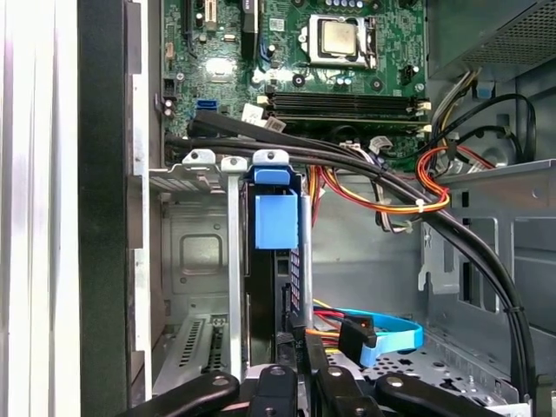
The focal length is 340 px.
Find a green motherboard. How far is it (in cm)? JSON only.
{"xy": [207, 69], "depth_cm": 30.1}
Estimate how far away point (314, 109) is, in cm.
30.4
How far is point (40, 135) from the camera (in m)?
0.301
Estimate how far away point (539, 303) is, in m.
0.259
